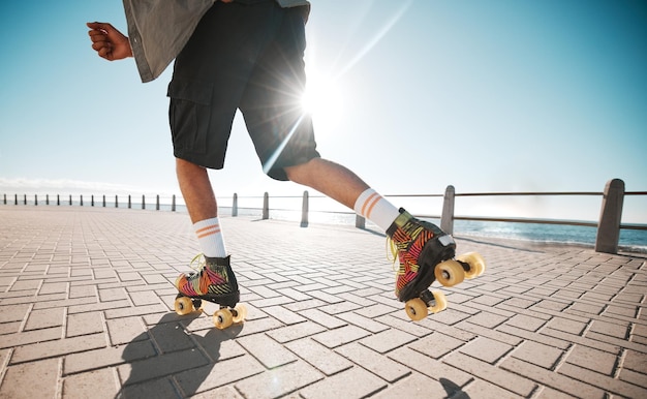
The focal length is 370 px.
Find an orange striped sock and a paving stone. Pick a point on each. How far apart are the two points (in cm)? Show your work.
Orange striped sock: pixel (376, 209), depth ≈ 94.6 cm
Paving stone: pixel (58, 347), depth ≈ 91.0 cm
Gap across the image ≈ 86.3 cm
Depth gap = 94.6 - 91.0 = 3.6 cm
Straight-line distance = sqrt(gap across the image^2 + depth gap^2) = sqrt(86.3^2 + 3.6^2) = 86.4 cm
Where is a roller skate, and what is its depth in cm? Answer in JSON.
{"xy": [427, 264], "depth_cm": 86.7}
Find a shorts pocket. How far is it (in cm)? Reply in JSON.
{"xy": [189, 115], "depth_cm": 96.4}
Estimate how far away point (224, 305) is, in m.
1.068
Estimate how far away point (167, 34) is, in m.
0.958
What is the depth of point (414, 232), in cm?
90.4
